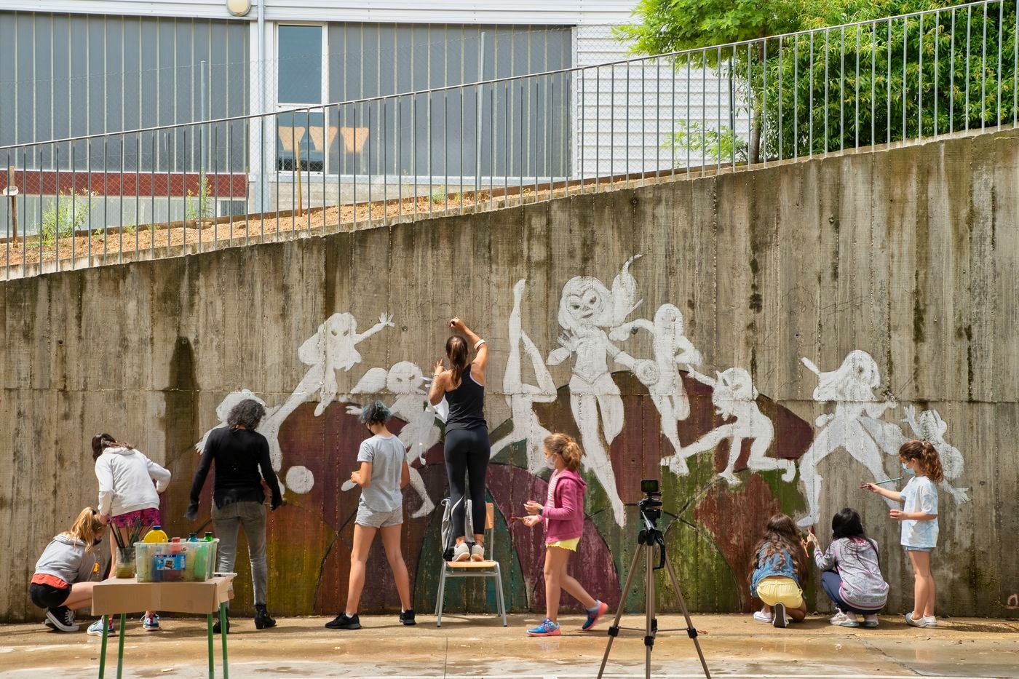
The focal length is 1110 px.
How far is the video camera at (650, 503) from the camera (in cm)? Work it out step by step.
Edges: (650, 479), (650, 527)
Physical size: about 29.4 cm
Size in pixels = 527 - 479 = 48 px
Depth = focal length * physical size / size in pixels = 1110 * 29.4 / 48 = 679.9 cm
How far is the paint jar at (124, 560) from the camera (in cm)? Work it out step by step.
Edges: (126, 546), (125, 578)
Physical size: about 18.5 cm
Size in pixels = sqrt((126 - 125)^2 + (578 - 546)^2) = 32 px
Depth = focal length * physical size / size in pixels = 1110 * 18.5 / 32 = 641.7 cm
